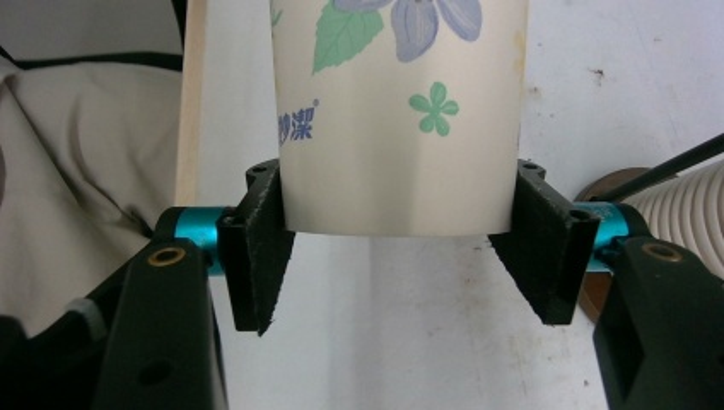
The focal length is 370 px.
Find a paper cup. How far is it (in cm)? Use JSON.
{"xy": [398, 70], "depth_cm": 5.9}
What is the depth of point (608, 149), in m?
0.231
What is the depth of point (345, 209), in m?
0.065
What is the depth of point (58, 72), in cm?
34.1
